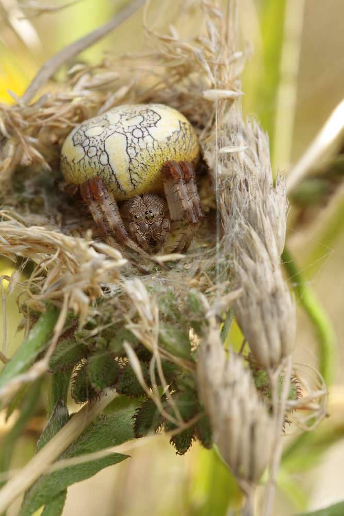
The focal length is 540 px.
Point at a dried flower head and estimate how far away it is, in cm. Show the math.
Pixel: (255, 238)
Edges: (232, 112), (273, 368)
Apparent size = √((273 - 232)² + (368 - 112)²) = 259 px
Physical size ≈ 1.8 cm
Depth = focal length · physical size / apparent size = 540 · 1.8 / 259 = 3.8 cm
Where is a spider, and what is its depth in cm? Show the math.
Pixel: (135, 175)
Edges: (108, 111), (166, 268)
Apparent size = √((166 - 108)² + (268 - 111)²) = 167 px
Physical size ≈ 1.4 cm
Depth = focal length · physical size / apparent size = 540 · 1.4 / 167 = 4.5 cm
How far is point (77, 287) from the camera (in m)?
0.035
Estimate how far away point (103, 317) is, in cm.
3.6
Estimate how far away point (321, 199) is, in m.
0.054
